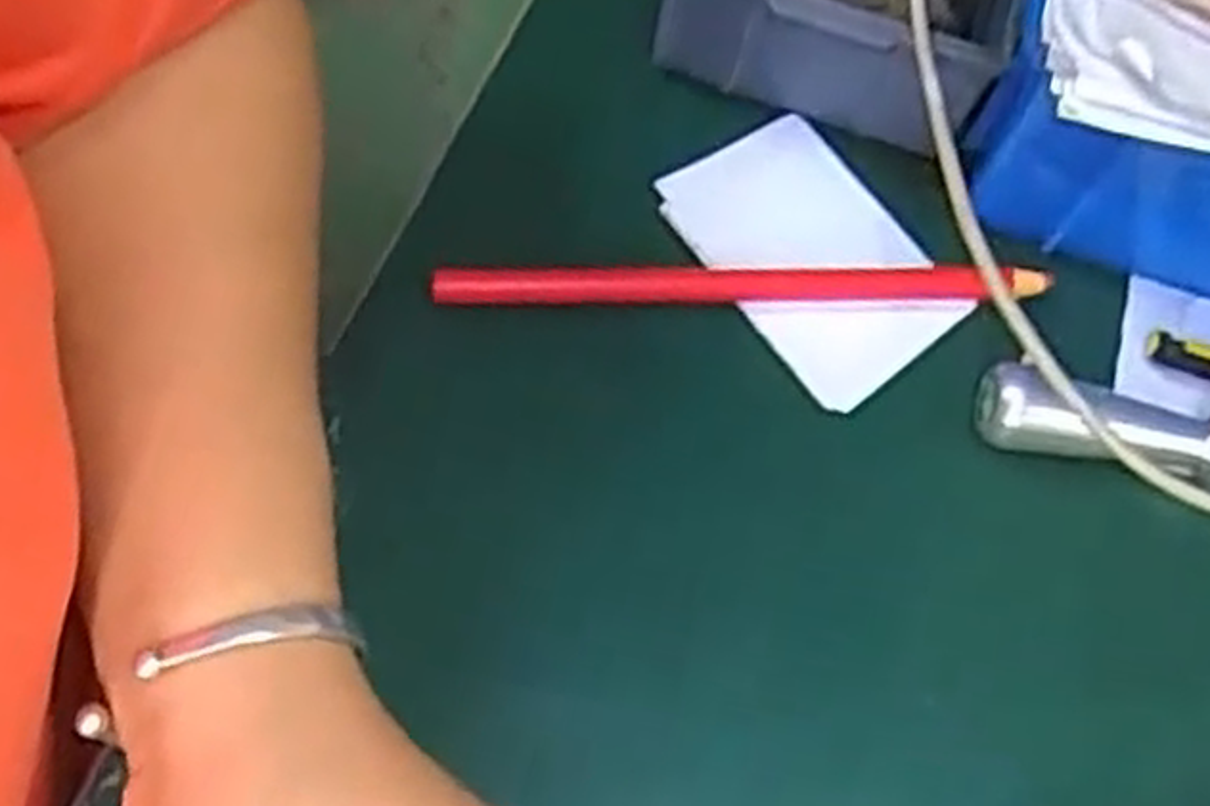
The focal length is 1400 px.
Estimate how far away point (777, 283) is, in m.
0.380
